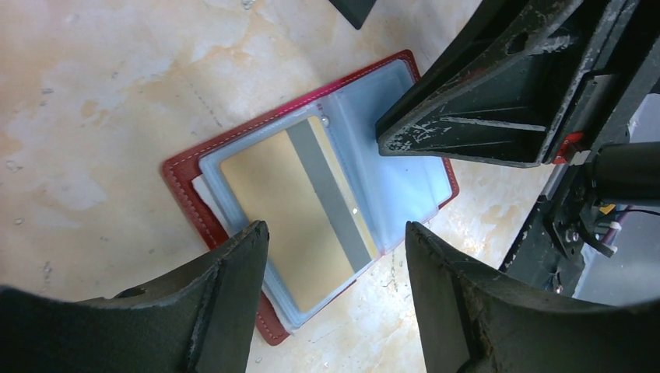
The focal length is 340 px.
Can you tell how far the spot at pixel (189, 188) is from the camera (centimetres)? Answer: 15 cm.
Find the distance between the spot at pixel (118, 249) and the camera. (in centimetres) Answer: 13 cm.
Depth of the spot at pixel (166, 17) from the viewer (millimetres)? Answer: 138 mm.
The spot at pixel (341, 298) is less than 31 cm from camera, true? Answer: Yes.
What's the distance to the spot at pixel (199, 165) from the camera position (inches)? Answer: 6 in.
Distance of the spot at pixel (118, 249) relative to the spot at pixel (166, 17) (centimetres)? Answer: 10 cm.
